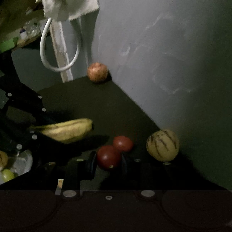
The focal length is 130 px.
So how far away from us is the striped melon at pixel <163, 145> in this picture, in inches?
6.9 inches
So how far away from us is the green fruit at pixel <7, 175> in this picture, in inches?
6.3 inches
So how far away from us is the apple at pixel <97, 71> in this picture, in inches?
14.8 inches
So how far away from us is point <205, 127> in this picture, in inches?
6.0 inches
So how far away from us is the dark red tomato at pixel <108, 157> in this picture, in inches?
4.9 inches
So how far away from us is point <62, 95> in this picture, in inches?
14.5 inches
